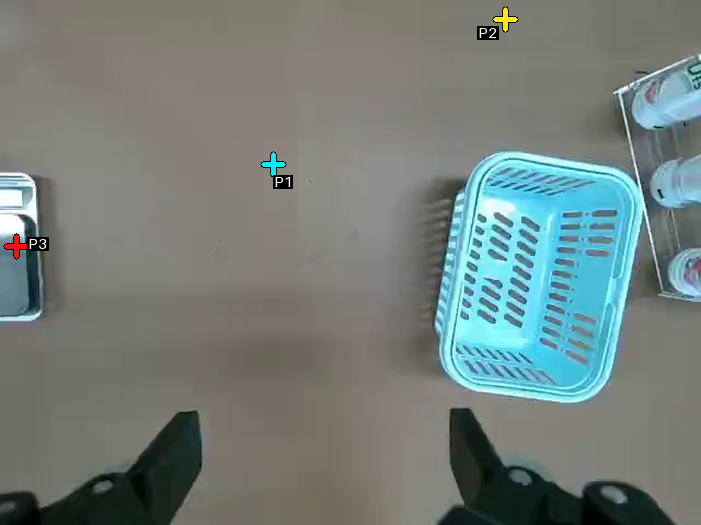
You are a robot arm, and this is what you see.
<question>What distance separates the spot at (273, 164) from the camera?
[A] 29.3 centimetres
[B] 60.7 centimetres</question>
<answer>[B]</answer>
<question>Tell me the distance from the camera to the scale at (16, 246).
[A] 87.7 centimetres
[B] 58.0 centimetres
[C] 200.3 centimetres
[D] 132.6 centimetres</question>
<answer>[B]</answer>
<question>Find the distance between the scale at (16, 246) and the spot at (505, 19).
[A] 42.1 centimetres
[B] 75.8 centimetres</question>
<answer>[B]</answer>
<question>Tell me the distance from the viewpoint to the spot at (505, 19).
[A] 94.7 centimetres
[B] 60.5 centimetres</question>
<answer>[B]</answer>
